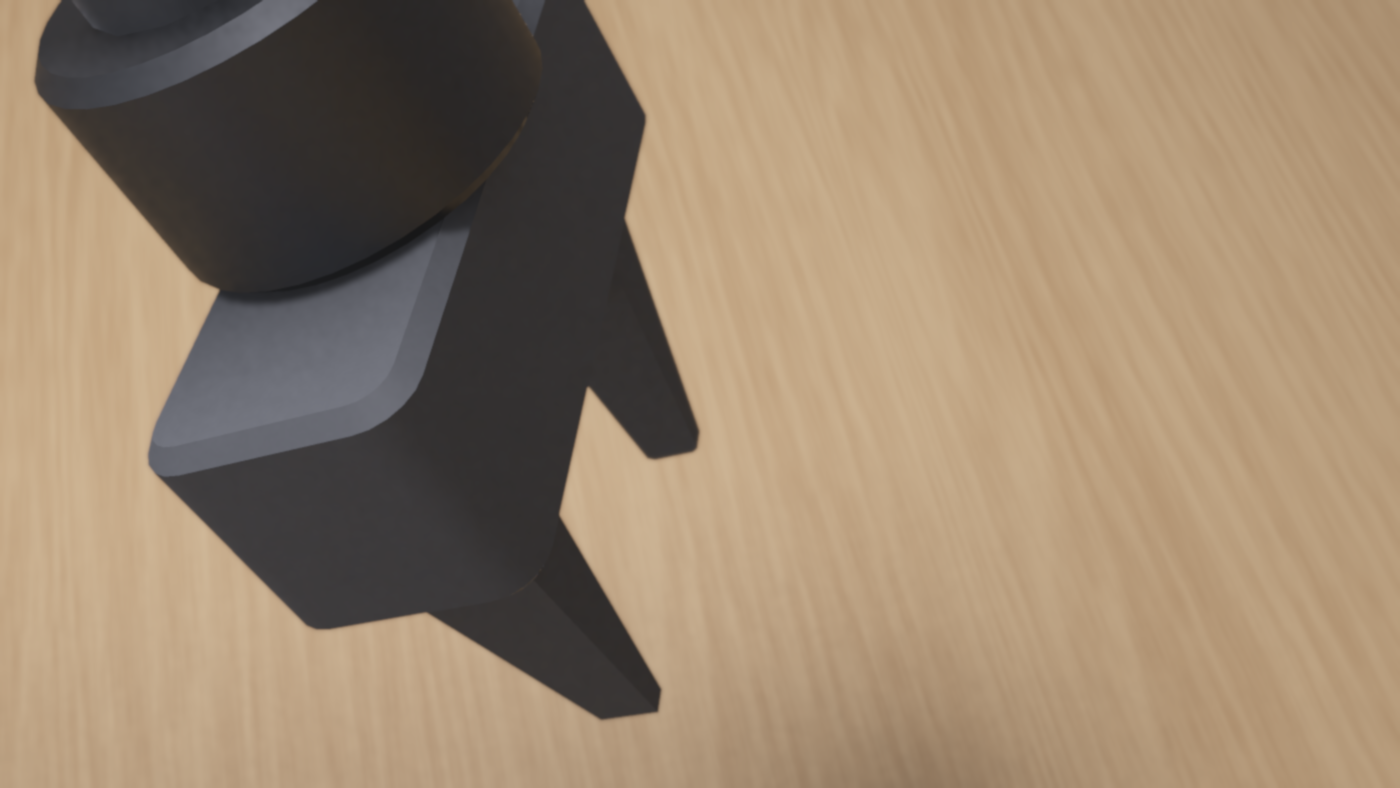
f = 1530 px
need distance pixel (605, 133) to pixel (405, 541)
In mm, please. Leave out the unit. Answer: 96
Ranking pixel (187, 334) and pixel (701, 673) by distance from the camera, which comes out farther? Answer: pixel (187, 334)
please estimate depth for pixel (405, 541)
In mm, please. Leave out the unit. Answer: 218
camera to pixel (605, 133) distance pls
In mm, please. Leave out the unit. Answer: 280
